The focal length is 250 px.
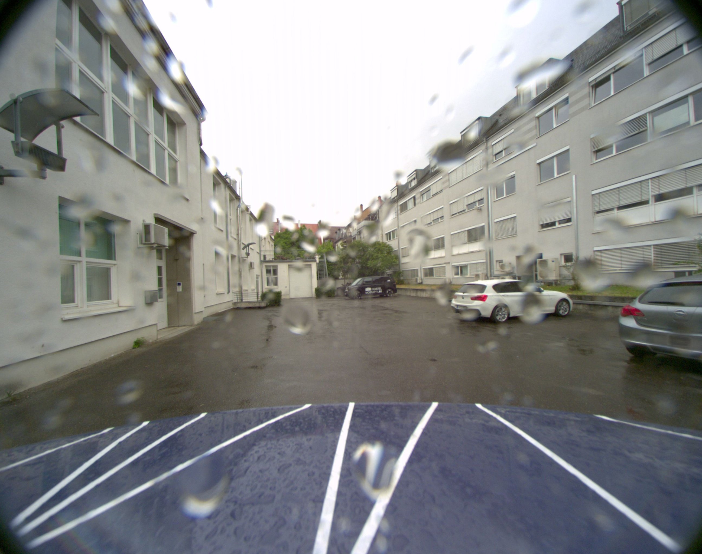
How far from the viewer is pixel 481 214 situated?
68.0 ft

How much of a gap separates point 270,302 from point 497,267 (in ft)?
57.0

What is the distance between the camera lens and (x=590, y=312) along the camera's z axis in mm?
9152

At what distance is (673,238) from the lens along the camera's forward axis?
10682mm

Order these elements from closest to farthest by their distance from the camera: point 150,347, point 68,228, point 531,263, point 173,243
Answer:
point 68,228
point 150,347
point 173,243
point 531,263

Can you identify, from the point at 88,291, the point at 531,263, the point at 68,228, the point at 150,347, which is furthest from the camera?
the point at 531,263

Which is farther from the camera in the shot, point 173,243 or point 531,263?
point 531,263

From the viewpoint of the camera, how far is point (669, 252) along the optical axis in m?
11.0

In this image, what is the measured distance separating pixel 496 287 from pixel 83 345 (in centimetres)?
1062

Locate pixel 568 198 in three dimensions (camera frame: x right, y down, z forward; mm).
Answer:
(12737, -4787, 14513)

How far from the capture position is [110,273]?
19.0 ft

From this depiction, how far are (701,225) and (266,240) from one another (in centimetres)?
3220

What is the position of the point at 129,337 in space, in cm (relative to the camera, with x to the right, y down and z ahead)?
(-530, 139, 587)

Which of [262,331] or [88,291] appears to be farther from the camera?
[262,331]

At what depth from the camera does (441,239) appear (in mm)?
26274

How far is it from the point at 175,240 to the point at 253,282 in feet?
46.2

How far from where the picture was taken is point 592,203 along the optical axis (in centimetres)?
1343

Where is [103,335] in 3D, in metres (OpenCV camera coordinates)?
(-5.16, 1.16, 5.10)

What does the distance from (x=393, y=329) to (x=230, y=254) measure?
1214 cm

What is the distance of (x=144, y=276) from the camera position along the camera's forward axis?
6461 millimetres

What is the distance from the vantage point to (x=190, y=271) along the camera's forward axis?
915cm

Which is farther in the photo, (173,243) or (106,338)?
(173,243)

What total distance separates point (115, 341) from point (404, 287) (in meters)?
23.1
